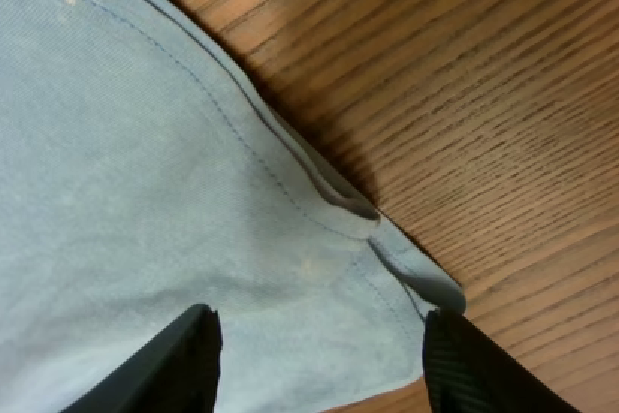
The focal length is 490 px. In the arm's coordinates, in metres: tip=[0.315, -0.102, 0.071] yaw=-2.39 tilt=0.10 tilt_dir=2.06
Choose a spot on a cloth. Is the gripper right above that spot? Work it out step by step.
Cloth: at (90, 192)
Where the gripper would land: (327, 139)
Error right in the picture: about -0.088 m
Error up in the picture: about -0.025 m
Picture right, in the arm's axes = (cos(yaw), sin(yaw)) = (cos(-2.39), sin(-2.39)) = (-0.731, -0.683)
Picture up, in the arm's axes = (-sin(yaw), cos(yaw)) = (0.683, -0.731)
Move = error right * picture right + error up * picture up = -0.088 * (-0.731, -0.683) + (-0.025) * (0.683, -0.731) = (0.047, 0.078) m
New position = tip + move = (0.315, -0.102) + (0.047, 0.078) = (0.362, -0.024) m
Distance to move = sqrt(0.047^2 + 0.078^2) = 0.091 m
Lined up (within 0.02 m)? 0.091 >= 0.02, so no
